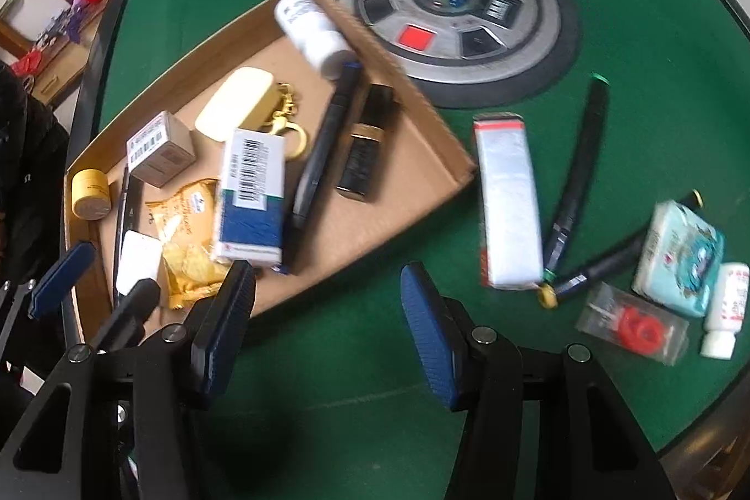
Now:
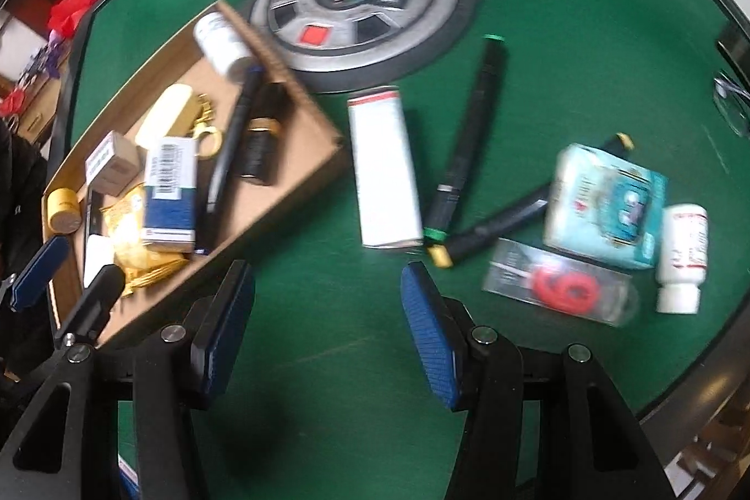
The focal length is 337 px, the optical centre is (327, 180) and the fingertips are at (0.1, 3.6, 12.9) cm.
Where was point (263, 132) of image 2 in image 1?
[370, 141]
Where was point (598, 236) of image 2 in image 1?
[675, 286]
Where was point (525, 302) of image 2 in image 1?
[608, 342]
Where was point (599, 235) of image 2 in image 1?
[676, 285]
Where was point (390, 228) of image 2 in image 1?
[518, 268]
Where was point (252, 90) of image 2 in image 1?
[348, 88]
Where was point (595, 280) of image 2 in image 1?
[662, 324]
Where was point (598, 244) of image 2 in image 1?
[674, 293]
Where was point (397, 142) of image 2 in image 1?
[524, 176]
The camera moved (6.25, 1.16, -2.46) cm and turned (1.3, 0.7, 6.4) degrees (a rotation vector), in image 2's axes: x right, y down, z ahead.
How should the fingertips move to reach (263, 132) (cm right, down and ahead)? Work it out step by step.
In image 1: (370, 141)
Lens distortion: small
With the camera's turn undone = (370, 141) rotated by (-1.3, -0.7, -6.4) degrees = (362, 144)
Disparity in x = 362 - 263 = 99 px
Pixels from centre = 362 - 327 = 35 px
Depth = (focal length · move right - pixels from centre · move ahead) / disparity = (337 · 6.25 - 35 · (-2.46)) / 99 = (2106.25 - (-86.1)) / 99 = 2192.35 / 99 = 22.1 cm
Right of the camera = (x - centre x) · depth / focal length = (263 - 327) · 22.1 / 337 = -4.2 cm
Down from the camera = (y - centre y) · depth / focal length = (132 - 180) · 22.1 / 337 = -3.1 cm
From the fingertips = (right, down, depth) - fingertips = (-4.2, -3.1, 22.1) - (0.1, 3.6, 12.9) = (-4.3, -6.7, 9.2) cm
Would closing now pinch that exact spot? no
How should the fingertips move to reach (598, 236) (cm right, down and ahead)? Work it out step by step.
In image 1: (675, 286)
Lens distortion: too large to triangulate
Estimated depth ≈ 13.2 cm
Right of the camera ≈ 14.1 cm
Down from the camera ≈ 2.9 cm
From the fingertips = (right, down, depth) - fingertips = (14.1, 2.9, 13.2) - (0.1, 3.6, 12.9) = (14.0, -0.7, 0.3) cm
Would closing now pinch that exact spot? no
